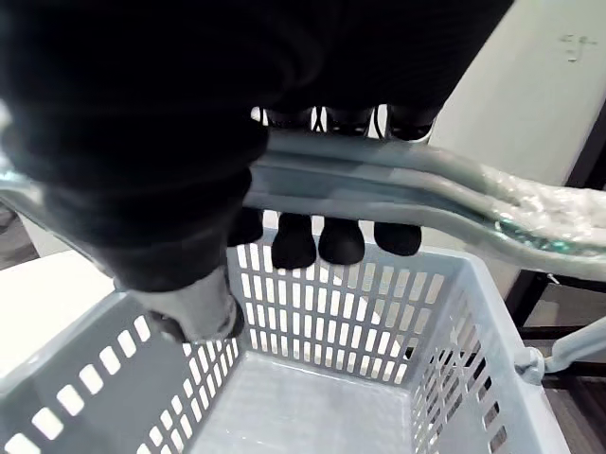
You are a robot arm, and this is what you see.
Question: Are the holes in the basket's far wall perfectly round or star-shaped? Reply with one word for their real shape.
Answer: Elongated

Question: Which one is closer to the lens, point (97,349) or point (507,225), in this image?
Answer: Point (507,225)

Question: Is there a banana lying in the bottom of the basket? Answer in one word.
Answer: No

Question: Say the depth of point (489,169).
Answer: 95 mm

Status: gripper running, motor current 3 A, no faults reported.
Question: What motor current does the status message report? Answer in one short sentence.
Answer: The motor current is 3 A.

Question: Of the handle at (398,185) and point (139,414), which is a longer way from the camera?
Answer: Point (139,414)

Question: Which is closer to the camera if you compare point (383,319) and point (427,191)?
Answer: Point (427,191)

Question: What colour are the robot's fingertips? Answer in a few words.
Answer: They are black.

